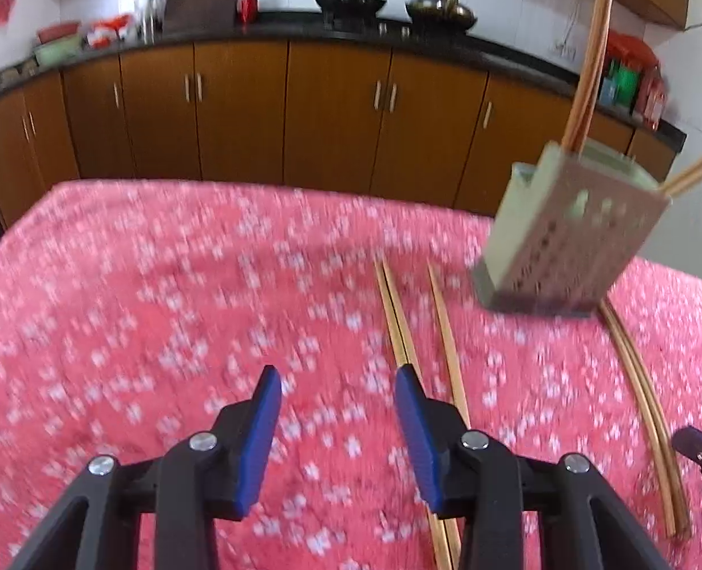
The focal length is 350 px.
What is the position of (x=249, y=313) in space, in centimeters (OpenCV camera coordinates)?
(-7.0, 2.0, 23.8)

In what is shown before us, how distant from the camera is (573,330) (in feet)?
0.882

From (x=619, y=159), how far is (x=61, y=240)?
527mm

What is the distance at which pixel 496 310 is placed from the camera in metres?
0.273

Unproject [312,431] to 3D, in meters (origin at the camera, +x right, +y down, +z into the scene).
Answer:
(-0.021, 0.081, 0.182)

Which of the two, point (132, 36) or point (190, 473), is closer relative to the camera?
point (190, 473)

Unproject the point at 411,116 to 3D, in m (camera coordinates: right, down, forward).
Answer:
(0.238, -0.660, 1.254)

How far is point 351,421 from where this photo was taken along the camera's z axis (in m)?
0.190

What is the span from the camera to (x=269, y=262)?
10.94 inches

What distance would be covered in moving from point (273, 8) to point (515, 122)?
130.3 cm

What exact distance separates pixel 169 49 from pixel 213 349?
4.707 ft

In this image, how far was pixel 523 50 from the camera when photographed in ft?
4.694

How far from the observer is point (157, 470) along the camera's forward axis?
0.218ft

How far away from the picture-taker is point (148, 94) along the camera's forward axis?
3.801 ft

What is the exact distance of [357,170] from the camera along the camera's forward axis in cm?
142.7

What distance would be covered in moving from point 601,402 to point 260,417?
25.9 centimetres

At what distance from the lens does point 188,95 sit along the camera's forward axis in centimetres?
118.3

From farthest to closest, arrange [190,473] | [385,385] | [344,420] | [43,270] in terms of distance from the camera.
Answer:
1. [43,270]
2. [385,385]
3. [344,420]
4. [190,473]

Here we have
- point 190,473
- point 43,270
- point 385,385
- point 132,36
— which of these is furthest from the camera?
point 132,36

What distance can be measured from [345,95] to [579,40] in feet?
4.883

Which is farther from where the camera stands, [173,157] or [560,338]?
[173,157]

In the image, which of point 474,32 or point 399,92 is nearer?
point 399,92

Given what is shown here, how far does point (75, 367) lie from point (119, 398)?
4.6 cm
